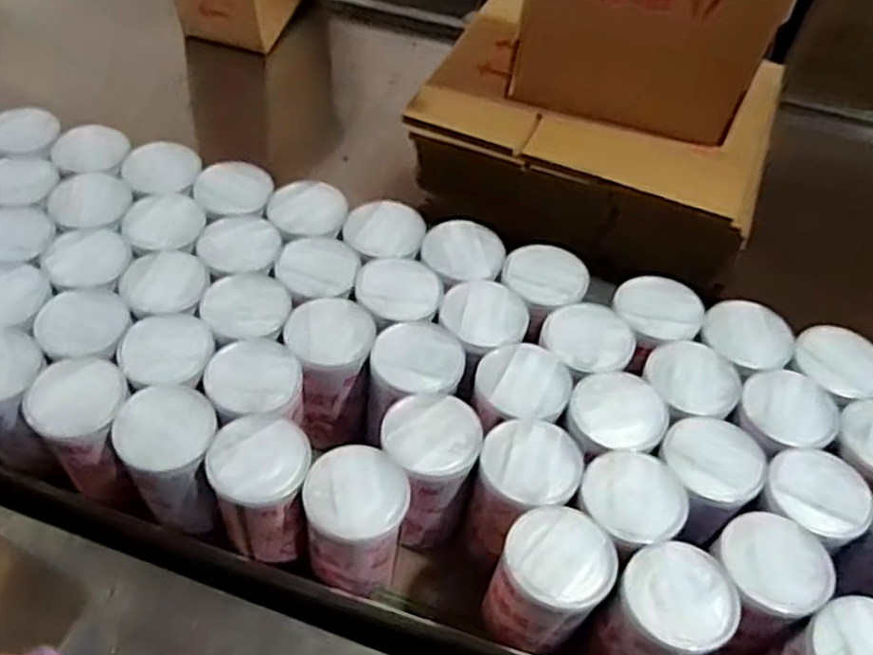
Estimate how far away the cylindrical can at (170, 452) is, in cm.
51.2
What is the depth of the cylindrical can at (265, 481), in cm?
49.9
